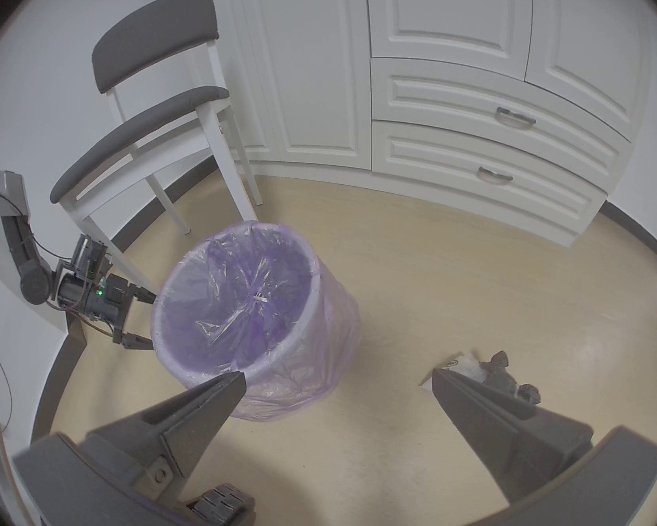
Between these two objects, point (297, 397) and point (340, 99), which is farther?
point (340, 99)

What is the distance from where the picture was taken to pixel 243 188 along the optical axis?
14.24 inches

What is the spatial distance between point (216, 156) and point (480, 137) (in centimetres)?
64.0

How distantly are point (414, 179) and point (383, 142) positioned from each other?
16.5 centimetres

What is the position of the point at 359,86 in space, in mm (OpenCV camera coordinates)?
(86, -513, 483)

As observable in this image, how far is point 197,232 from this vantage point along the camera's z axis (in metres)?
0.734

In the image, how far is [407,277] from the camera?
0.491 m

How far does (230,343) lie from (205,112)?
349 millimetres

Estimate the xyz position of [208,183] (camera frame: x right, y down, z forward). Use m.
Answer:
(-0.678, -0.451, 1.026)

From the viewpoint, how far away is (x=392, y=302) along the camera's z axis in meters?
0.454

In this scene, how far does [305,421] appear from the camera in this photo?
318 mm

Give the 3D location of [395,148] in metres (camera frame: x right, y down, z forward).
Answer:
(0.212, -0.365, 0.589)

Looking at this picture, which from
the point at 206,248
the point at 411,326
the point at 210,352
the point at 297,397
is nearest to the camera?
the point at 297,397

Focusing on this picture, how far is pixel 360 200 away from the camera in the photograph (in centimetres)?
72.2

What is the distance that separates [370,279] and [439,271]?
18.3 centimetres

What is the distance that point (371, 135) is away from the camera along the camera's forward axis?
23.24 inches

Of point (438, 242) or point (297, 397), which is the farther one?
point (438, 242)

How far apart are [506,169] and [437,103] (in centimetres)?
27.4

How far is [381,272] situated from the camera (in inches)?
20.11

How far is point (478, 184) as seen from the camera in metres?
0.531

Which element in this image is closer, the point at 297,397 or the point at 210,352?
the point at 297,397

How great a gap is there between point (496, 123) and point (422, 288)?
0.486 meters

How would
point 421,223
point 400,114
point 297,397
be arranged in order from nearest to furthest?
point 297,397
point 400,114
point 421,223
